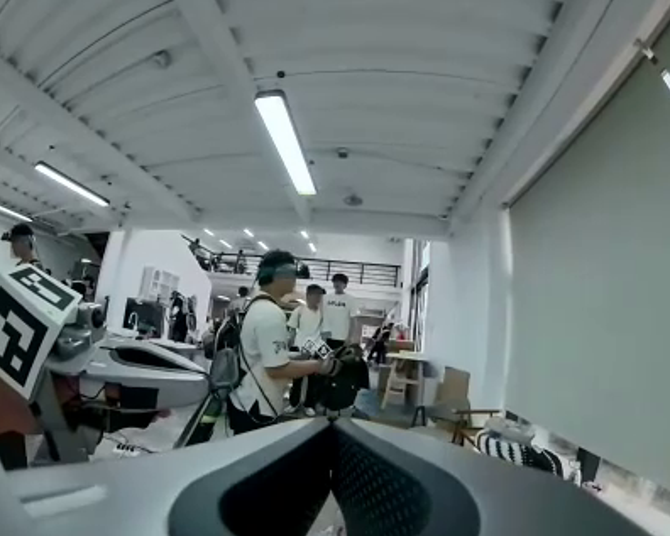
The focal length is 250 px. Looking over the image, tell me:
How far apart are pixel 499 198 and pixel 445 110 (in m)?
0.936

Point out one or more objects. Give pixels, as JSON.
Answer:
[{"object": "standing person", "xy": [264, 367]}]

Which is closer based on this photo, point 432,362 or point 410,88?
point 410,88

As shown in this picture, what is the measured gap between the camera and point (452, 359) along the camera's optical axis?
2.719 metres

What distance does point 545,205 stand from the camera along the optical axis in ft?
5.112

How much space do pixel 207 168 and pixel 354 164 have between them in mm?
1706

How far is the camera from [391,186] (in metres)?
2.835

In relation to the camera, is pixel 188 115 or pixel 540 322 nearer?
pixel 540 322

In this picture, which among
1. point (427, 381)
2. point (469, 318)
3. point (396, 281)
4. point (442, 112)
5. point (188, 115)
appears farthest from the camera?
point (396, 281)

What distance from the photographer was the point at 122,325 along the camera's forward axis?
12.417ft

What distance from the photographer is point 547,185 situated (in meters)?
1.534

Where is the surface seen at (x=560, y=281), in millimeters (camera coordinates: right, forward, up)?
(1454, 1333, -47)

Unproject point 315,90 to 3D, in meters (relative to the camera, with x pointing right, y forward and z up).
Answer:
(-0.143, 1.713, 1.302)

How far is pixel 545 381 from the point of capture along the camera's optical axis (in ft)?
4.272

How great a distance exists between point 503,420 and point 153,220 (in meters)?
5.197

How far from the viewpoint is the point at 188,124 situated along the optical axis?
207.5 centimetres

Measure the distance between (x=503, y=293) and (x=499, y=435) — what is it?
4.261 feet

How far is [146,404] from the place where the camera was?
154 mm
